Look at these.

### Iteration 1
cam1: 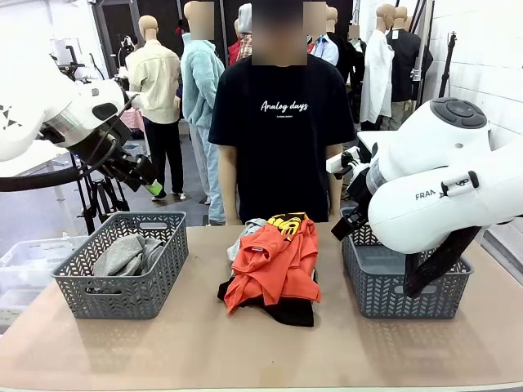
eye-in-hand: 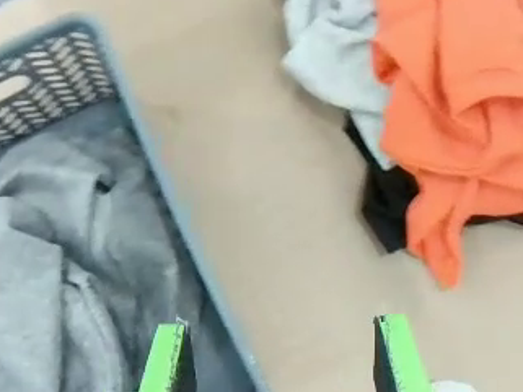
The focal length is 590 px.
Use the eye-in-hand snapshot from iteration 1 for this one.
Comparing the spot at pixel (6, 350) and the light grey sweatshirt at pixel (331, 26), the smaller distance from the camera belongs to the spot at pixel (6, 350).

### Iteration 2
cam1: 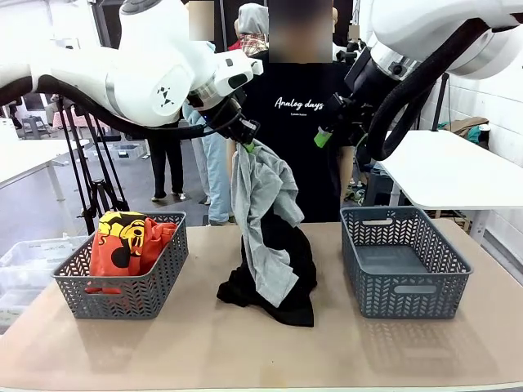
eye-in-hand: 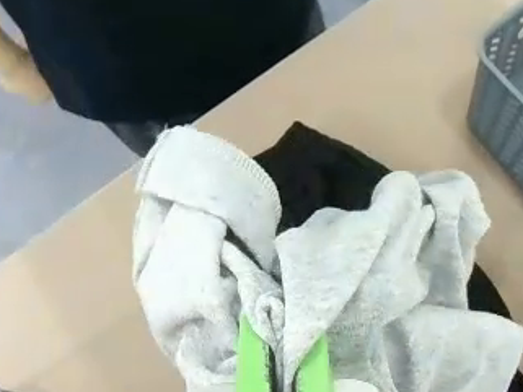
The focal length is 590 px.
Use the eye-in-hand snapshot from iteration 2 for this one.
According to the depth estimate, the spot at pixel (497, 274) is 49.4 cm from the camera.
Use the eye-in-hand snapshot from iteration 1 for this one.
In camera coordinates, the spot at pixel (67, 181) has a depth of 39.6 cm.
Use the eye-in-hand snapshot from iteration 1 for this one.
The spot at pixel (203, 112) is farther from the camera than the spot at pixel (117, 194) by 9.4 cm.
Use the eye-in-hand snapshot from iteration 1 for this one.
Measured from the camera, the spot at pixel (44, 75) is 41.9 cm away.
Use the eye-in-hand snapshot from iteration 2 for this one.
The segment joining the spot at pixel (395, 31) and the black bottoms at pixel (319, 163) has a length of 18.7 cm.
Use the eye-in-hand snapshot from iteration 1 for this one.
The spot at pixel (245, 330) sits 45.6 cm from the camera.
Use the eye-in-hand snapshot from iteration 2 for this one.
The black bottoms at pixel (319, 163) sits 49.6 cm from the camera.
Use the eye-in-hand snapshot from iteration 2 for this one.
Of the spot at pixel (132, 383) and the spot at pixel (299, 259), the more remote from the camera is the spot at pixel (132, 383).
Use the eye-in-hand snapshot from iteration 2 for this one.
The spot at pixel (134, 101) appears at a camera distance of 63.8 cm.
